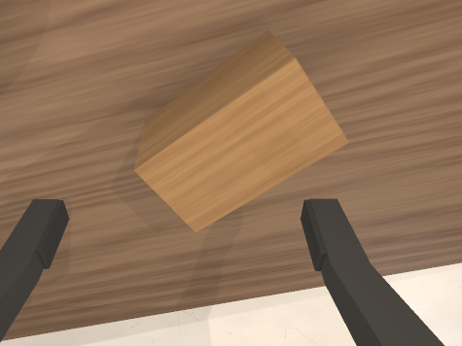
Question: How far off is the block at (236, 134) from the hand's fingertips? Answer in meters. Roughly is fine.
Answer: 0.03 meters

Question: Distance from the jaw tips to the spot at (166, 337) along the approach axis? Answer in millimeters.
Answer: 33 millimeters

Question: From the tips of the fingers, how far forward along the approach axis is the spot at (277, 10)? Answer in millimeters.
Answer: 65 millimeters

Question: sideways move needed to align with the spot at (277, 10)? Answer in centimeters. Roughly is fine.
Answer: right 4 centimeters

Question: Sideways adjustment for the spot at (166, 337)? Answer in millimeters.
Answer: left 15 millimeters

